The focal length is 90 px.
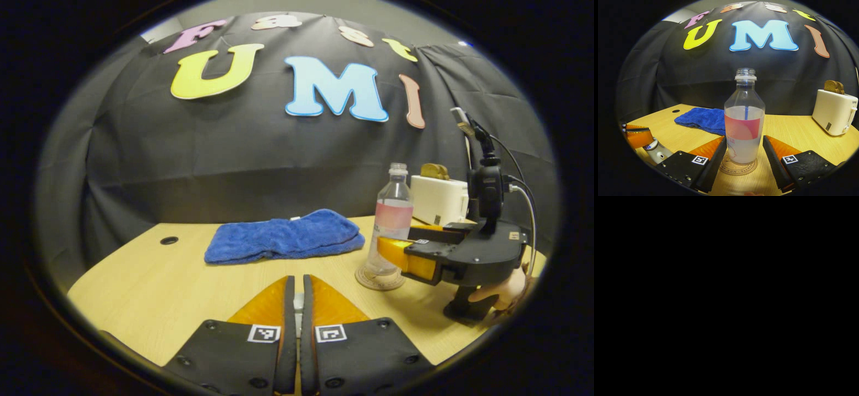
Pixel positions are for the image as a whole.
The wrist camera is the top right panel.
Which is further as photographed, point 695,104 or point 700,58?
point 695,104

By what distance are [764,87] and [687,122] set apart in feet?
1.285

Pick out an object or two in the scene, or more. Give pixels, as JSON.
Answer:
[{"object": "water bottle", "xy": [744, 120]}, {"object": "round cork coaster", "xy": [738, 166]}]

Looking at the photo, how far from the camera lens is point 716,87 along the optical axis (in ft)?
1.732

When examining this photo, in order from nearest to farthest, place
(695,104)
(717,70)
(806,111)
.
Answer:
(806,111) < (717,70) < (695,104)

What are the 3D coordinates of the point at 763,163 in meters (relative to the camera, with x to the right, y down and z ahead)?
(0.063, 0.155, 0.123)

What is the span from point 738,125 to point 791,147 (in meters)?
0.084

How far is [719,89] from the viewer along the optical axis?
1.707ft

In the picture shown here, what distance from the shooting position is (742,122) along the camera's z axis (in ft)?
0.323

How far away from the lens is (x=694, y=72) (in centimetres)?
57.4

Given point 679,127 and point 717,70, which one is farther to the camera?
point 717,70

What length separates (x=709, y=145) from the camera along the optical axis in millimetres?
109

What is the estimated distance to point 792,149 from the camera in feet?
0.227

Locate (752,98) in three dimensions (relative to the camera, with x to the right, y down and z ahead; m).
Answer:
(0.029, 0.001, 0.105)

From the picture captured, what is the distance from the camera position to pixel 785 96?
35.4 centimetres

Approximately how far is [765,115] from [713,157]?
387 millimetres

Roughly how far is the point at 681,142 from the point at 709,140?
9.6 centimetres

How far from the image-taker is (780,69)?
33.6 cm
